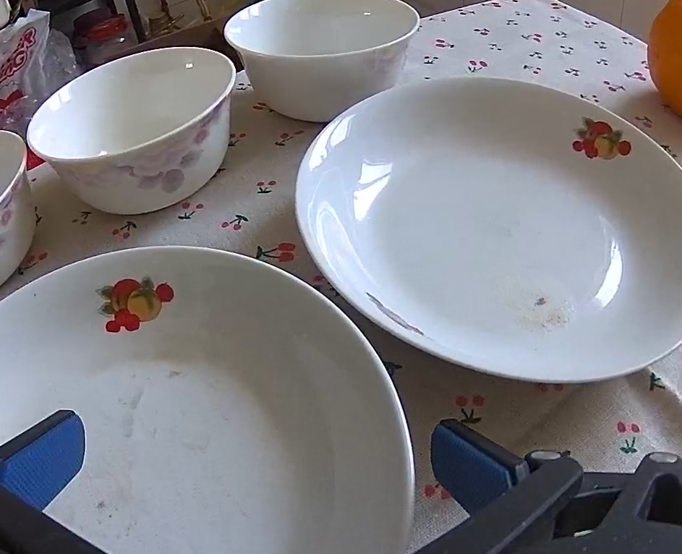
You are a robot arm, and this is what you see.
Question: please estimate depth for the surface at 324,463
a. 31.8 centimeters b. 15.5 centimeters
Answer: b

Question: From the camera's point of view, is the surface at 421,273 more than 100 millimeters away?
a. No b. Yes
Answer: b

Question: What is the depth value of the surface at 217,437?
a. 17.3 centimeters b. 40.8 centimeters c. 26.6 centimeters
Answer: a

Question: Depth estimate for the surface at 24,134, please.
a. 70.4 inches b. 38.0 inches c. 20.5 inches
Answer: b

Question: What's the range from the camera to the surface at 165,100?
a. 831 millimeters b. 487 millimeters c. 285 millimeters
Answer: c

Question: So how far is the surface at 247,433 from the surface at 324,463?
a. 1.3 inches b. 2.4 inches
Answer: a

